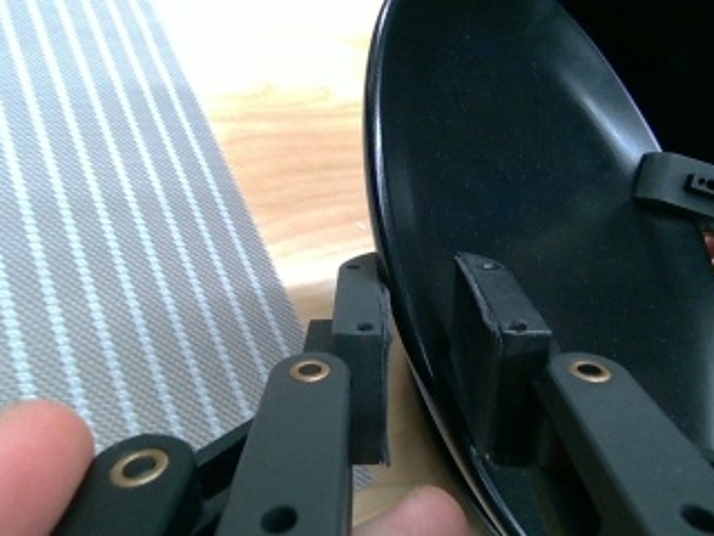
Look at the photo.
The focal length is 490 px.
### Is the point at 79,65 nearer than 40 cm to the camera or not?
Yes

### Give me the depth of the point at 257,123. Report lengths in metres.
0.277

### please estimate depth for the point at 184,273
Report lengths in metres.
0.207

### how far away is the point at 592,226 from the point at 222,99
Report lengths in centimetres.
20.5

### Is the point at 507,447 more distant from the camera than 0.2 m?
No

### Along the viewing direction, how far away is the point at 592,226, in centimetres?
20.1

